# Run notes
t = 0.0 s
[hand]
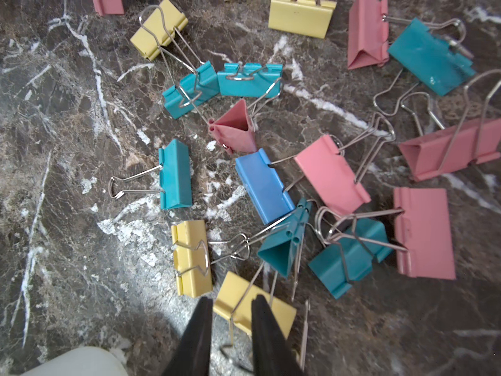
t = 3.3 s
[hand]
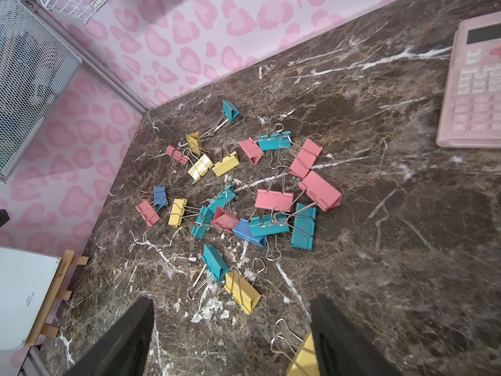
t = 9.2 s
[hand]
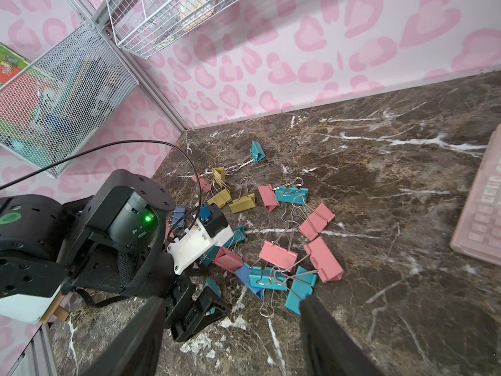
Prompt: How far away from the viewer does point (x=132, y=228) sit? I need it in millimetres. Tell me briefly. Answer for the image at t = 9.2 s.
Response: Approximately 191 millimeters.

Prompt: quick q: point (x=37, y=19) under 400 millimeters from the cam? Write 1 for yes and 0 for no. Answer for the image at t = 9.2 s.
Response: 0

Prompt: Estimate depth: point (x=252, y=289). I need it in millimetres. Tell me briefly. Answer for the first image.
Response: Close to 144 millimeters.

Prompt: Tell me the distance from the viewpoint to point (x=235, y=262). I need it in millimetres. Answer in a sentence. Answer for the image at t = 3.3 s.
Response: That's 315 millimeters.

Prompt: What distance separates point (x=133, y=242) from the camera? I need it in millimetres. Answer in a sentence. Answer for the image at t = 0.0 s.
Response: I'd say 174 millimeters.

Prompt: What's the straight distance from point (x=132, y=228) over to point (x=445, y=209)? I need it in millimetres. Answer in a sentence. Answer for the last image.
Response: My estimate is 349 millimeters.

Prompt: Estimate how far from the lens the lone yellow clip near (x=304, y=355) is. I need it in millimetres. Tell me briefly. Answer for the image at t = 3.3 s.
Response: About 214 millimeters.

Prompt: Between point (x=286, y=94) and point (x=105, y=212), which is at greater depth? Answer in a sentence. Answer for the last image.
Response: It would be point (x=286, y=94).

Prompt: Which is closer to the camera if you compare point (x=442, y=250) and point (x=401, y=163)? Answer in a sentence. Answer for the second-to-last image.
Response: Point (x=442, y=250) is closer.

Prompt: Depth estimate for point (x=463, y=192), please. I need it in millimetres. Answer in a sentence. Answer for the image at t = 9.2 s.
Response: It's about 273 millimeters away.

